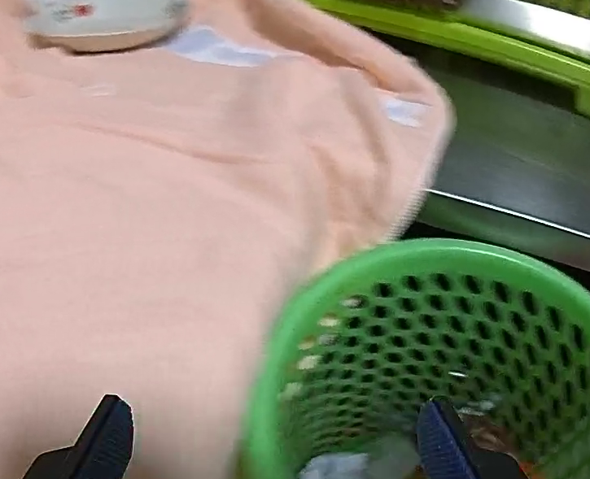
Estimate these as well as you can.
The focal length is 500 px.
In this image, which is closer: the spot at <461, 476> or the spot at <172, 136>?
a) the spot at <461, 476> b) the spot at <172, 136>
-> a
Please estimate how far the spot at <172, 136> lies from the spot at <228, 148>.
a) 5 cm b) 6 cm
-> a
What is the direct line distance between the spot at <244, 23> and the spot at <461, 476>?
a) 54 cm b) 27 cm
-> a
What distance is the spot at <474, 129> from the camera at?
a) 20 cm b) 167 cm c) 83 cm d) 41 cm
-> d
